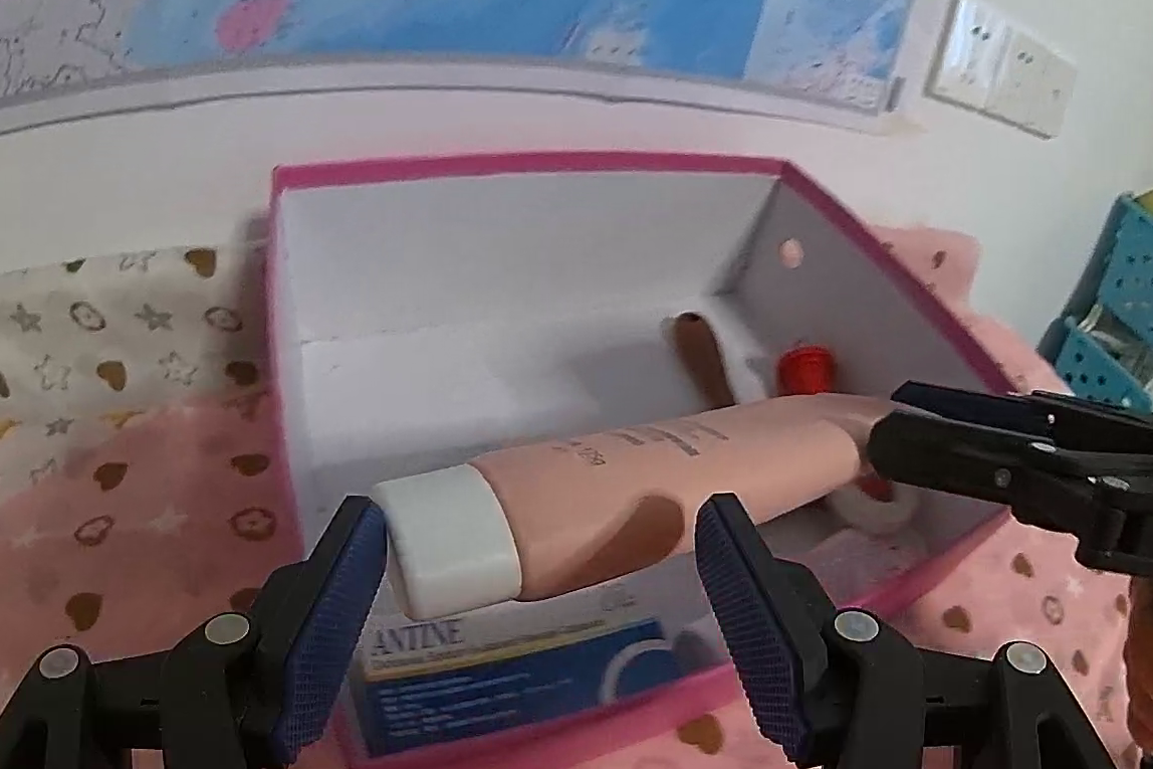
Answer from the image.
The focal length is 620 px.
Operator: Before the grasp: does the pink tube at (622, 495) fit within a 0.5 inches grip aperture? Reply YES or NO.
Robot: NO
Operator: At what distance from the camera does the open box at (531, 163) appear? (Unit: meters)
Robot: Its depth is about 0.291 meters.
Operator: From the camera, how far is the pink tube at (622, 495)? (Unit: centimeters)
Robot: The camera is 12.6 centimeters from the pink tube at (622, 495).
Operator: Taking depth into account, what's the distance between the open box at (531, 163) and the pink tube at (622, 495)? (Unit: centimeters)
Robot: Close to 20.4 centimeters.
